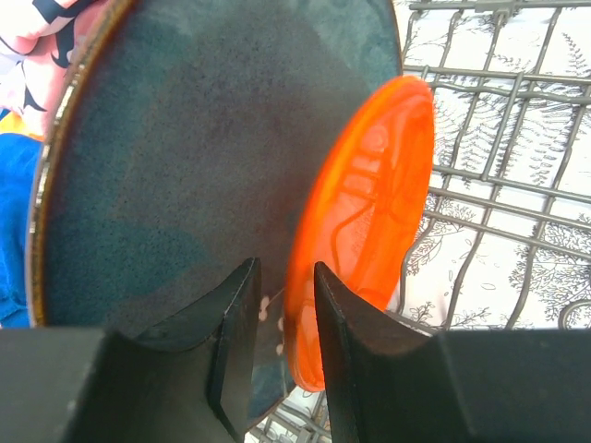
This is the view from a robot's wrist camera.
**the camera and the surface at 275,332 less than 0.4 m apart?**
Yes.

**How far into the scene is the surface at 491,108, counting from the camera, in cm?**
Roughly 23 cm.

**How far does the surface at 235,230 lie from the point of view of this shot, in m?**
Roughly 0.15 m.

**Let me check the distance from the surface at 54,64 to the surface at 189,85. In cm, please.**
Roughly 22 cm.

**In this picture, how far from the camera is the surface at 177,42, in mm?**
Roughly 91 mm.

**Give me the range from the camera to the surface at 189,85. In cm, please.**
Roughly 10 cm.

